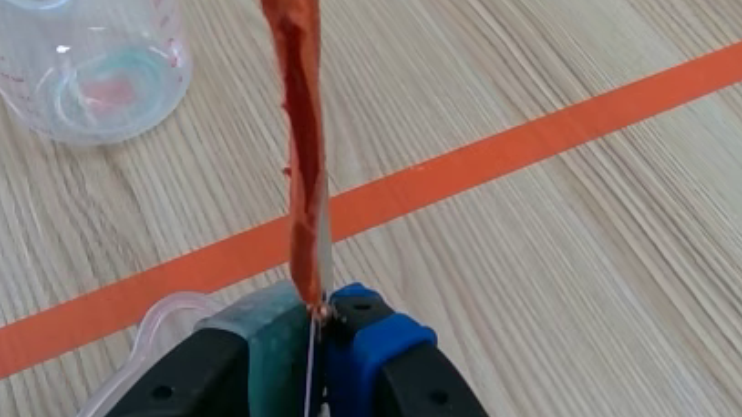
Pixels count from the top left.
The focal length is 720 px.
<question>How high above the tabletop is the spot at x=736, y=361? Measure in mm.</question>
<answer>0</answer>
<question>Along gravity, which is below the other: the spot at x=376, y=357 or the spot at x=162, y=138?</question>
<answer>spot at x=162, y=138</answer>
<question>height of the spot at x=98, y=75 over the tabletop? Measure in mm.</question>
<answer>39</answer>
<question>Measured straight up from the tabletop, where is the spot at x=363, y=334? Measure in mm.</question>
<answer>141</answer>
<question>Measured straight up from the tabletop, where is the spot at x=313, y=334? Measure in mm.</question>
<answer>132</answer>
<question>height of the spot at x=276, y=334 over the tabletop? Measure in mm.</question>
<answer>136</answer>
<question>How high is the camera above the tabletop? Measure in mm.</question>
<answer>237</answer>
